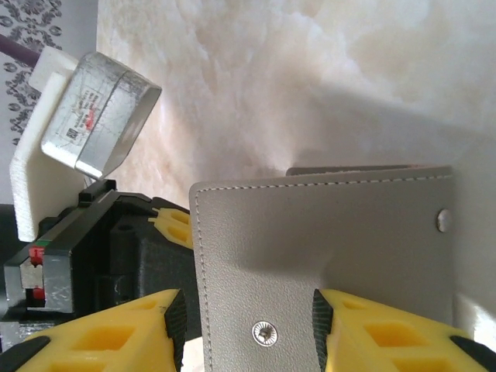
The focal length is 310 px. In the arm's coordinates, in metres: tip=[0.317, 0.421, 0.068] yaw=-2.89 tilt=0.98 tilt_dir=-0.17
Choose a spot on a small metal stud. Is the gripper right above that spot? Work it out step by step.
Small metal stud: at (264, 332)
Going straight down, the gripper lands at: (260, 300)
Error right in the image ≈ 0.000 m
Error up in the image ≈ -0.010 m
Image right, in the arm's axes = (cos(yaw), sin(yaw)) = (cos(-2.89), sin(-2.89)) = (-0.969, -0.249)
Image up, in the arm's axes = (-sin(yaw), cos(yaw)) = (0.249, -0.969)
Move = error right × image right + error up × image up = 0.000 × (-0.969, -0.249) + (-0.010) × (0.249, -0.969) = (-0.002, 0.010) m
Goal = tip + move = (0.317, 0.421) + (-0.002, 0.010) = (0.315, 0.431) m
Length of the move = √((-0.002)² + 0.010²) = 0.010 m
Lined up (within 0.02 m)? 0.010 < 0.02, so yes
